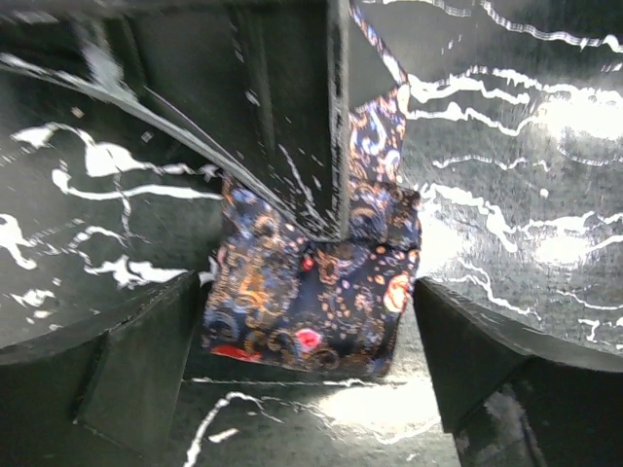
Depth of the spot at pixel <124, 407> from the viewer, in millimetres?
Estimated at 68 millimetres.
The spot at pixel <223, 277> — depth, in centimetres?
Approximately 12.7 centimetres.
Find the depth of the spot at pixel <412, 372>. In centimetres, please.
Depth: 11.0 centimetres.
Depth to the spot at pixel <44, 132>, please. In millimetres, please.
It's roughly 154 millimetres from the lens.
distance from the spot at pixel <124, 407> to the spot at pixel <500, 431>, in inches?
Around 2.6 inches, point to point.
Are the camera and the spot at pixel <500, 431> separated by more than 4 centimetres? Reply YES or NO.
YES
